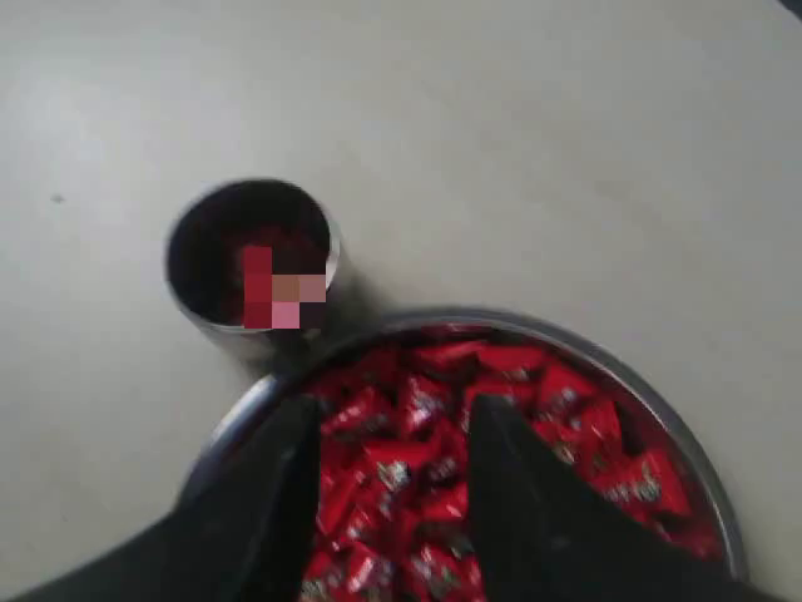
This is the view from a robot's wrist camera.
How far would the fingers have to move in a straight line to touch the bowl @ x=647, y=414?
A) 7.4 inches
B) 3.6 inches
A
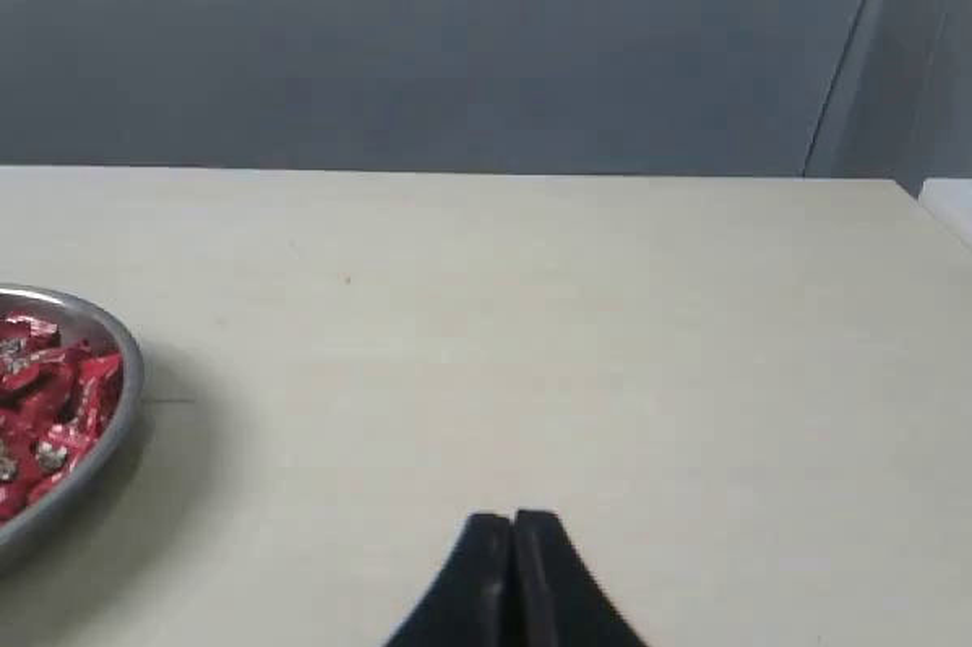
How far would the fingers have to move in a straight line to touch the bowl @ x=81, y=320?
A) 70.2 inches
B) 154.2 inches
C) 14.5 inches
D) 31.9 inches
C
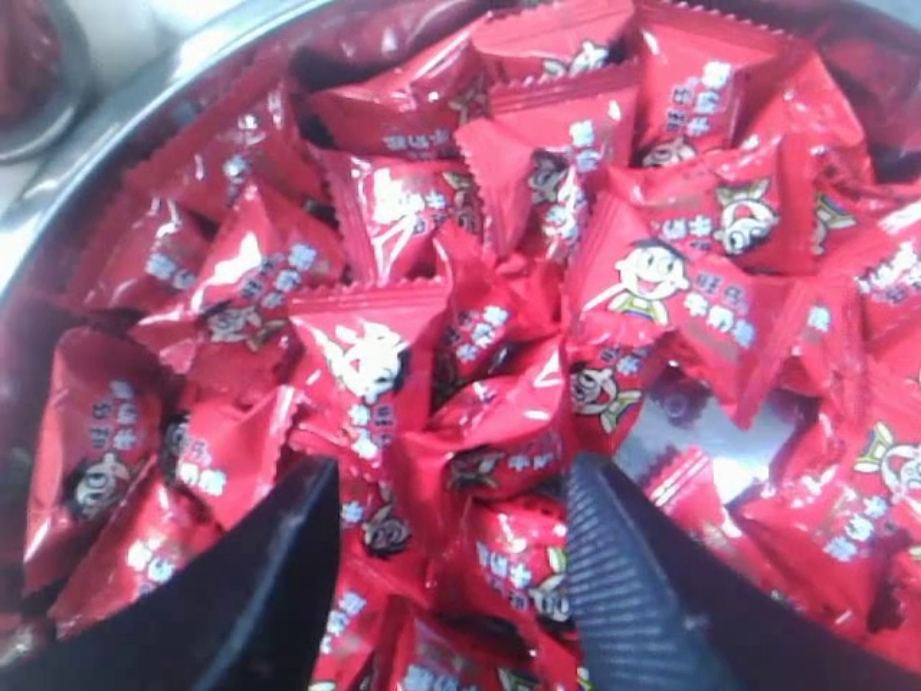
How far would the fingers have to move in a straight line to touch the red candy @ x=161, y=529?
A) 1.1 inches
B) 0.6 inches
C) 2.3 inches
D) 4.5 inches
C
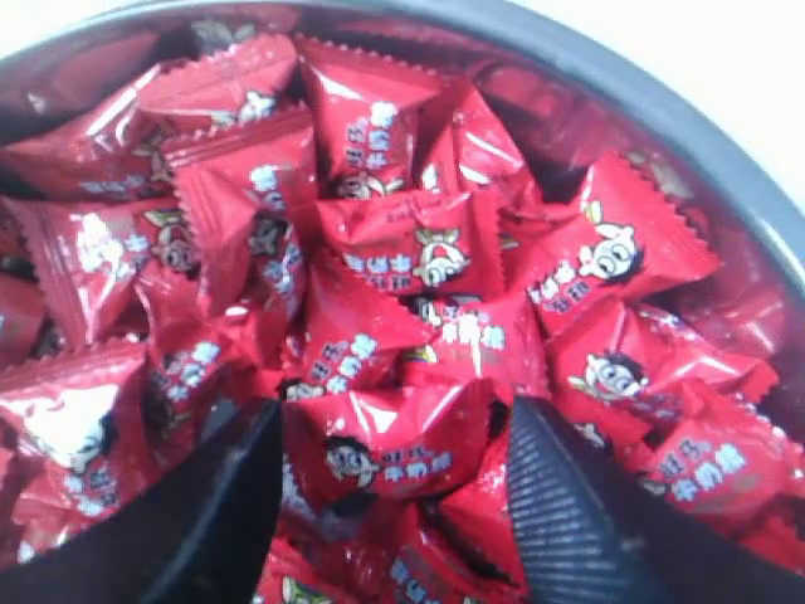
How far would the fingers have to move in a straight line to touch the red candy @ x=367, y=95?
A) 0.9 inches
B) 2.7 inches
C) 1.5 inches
B
